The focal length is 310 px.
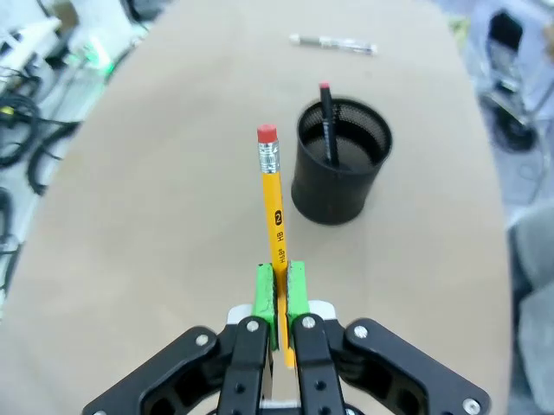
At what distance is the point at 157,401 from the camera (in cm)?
7.4

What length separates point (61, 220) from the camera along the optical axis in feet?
1.053

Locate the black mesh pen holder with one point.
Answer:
[342, 161]

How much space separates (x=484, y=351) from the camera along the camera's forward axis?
25.2cm

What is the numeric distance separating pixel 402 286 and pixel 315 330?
224 millimetres

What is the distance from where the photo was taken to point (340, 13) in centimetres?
51.0

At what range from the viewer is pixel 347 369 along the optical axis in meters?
0.094

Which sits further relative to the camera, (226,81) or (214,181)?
(226,81)

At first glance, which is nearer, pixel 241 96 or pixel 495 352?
pixel 495 352

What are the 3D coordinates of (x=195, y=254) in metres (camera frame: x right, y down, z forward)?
(-0.082, 0.041, 0.304)

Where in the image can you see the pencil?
(274, 201)

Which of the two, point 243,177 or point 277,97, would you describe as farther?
point 277,97

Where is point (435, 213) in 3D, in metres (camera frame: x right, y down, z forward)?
(0.178, 0.000, 0.322)

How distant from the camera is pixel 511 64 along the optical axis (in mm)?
1706

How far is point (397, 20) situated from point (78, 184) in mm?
625

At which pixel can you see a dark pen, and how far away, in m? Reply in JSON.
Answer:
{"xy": [328, 121], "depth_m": 0.266}

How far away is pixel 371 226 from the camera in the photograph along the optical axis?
1.041 ft

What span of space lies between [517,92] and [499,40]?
57.2 cm

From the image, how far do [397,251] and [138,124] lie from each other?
356mm

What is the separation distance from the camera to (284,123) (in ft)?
1.241
